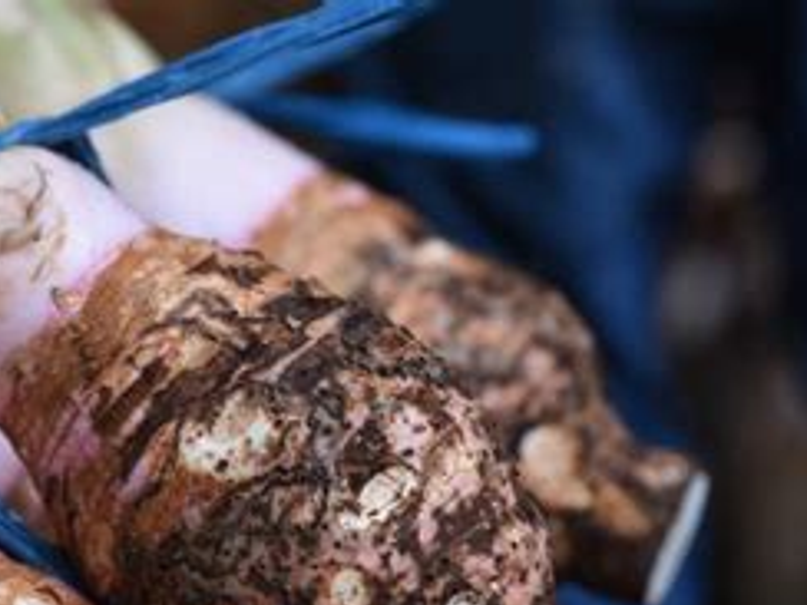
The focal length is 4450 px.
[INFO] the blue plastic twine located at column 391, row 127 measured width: 0.011 m
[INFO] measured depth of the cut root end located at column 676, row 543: 1.029 m
